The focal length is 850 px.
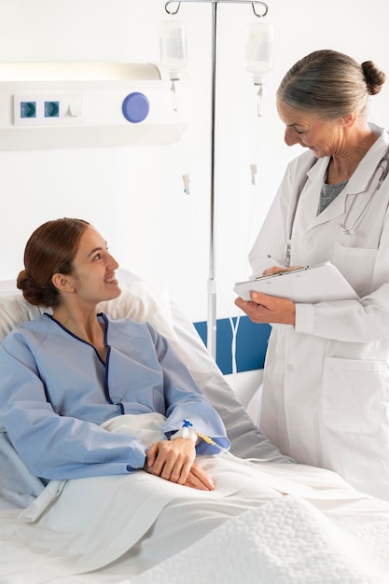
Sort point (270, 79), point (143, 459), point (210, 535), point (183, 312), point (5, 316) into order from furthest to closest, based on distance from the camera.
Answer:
point (270, 79) > point (183, 312) > point (5, 316) > point (143, 459) > point (210, 535)

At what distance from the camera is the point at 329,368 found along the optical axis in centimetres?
225

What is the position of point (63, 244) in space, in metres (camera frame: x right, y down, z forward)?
(-0.36, -0.13, 2.36)

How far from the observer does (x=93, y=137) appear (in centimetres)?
292

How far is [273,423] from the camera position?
2.48 m

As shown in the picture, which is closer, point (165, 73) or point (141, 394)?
point (141, 394)

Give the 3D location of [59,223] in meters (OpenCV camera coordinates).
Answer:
(-0.38, -0.19, 2.37)

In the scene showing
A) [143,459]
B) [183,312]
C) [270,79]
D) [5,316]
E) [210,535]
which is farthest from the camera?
[270,79]

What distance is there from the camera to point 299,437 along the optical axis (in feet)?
7.70

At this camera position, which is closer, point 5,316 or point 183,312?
point 5,316

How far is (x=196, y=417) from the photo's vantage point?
2.26 meters

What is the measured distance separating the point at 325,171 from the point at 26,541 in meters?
1.23

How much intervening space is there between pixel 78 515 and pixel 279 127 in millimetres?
2011

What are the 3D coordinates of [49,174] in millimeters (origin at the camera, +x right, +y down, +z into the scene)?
(-496, -402, 2920)

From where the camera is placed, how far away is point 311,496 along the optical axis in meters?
1.98

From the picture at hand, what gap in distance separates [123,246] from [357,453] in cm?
127

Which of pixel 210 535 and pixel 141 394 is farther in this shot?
pixel 141 394

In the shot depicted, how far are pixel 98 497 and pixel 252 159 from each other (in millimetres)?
1835

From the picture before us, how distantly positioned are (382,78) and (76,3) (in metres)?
1.19

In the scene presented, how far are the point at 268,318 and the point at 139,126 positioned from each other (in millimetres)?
1064

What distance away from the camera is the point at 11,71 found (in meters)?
2.70

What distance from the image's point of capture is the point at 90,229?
2396 mm

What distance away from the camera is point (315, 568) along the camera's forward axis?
1.54 m
